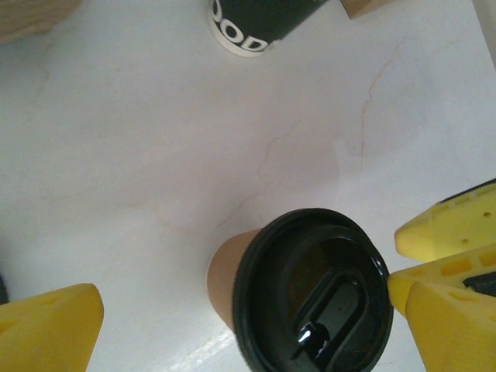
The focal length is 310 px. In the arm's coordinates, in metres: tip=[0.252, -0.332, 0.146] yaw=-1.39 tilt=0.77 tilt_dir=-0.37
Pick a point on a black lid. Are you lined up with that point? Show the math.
Black lid: pixel (312, 309)
Going straight down, the gripper lands at: (166, 269)
Error right in the picture ≈ 0.041 m
Error up in the picture ≈ -0.011 m
Picture right, in the arm's axes = (cos(yaw), sin(yaw)) = (cos(-1.39), sin(-1.39)) = (0.180, -0.984)
Picture up, in the arm's axes = (-sin(yaw), cos(yaw)) = (0.984, 0.180)
Move = error right · picture right + error up · picture up = 0.041 · (0.180, -0.984) + (-0.011) · (0.984, 0.180) = (-0.003, -0.042) m
New position = tip + move = (0.252, -0.332) + (-0.003, -0.042) = (0.249, -0.374) m
Length of the move = √((-0.003)² + (-0.042)²) = 0.042 m
Lined up (within 0.02 m)? 0.042 ≥ 0.02, so no
